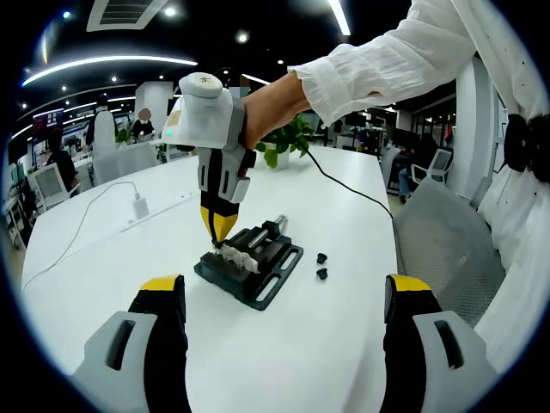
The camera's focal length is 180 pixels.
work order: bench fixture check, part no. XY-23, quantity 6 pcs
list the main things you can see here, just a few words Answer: white table, black vise-like fixture, handheld gripper, green plant, office chairs, small black pieces
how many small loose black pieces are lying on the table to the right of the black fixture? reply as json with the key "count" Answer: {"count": 2}
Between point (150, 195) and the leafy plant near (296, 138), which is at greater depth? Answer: I think the leafy plant near (296, 138).
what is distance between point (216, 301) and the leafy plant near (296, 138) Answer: Looks like 73.1 centimetres.
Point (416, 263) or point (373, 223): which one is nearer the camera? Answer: Closer: point (416, 263)
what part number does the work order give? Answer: the part number is XY-23.
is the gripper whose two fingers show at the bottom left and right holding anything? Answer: no, its two fingers are open with nothing between them.
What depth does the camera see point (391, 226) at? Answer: Close to 42.3 centimetres.
